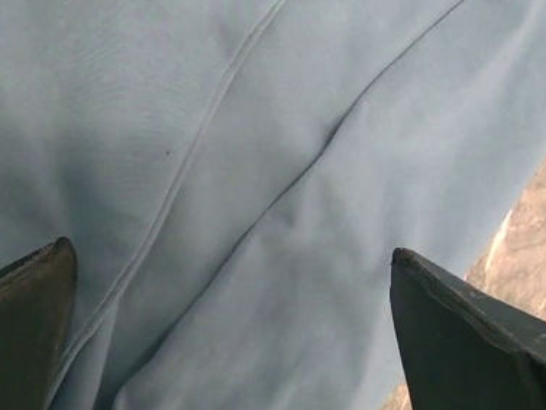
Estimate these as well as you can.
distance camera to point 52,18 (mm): 146
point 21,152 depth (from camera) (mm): 146
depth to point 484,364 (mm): 89
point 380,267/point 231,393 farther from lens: point 380,267
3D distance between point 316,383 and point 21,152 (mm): 141
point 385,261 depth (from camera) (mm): 236
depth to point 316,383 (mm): 224
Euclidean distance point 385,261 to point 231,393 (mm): 83
